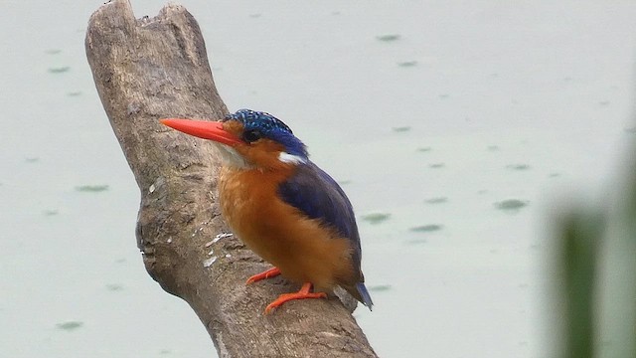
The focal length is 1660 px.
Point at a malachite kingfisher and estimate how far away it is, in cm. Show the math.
Position in the image: (284, 205)
Edges: (223, 119), (370, 308)
Apparent size = √((370 − 223)² + (308 − 119)²) = 239 px
Physical size ≈ 9.2 cm
Distance = focal length × physical size ÷ apparent size = 1660 × 9.2 ÷ 239 = 63.9 cm
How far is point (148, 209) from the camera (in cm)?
68.2
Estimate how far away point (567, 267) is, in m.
0.302
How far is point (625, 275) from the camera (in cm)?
30.3
